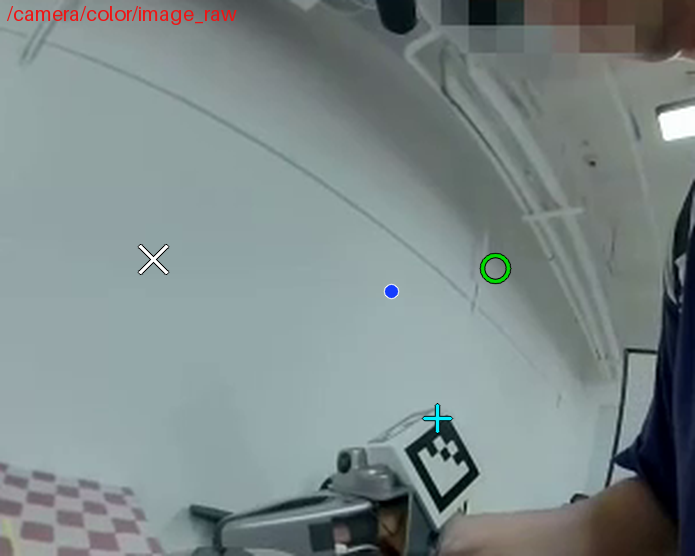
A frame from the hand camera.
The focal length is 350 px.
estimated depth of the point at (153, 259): 1.00 metres
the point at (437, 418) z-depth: 0.24 metres
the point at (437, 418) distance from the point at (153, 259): 1.02 metres
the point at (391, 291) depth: 1.79 metres
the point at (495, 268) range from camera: 2.68 metres
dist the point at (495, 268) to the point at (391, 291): 1.25 metres
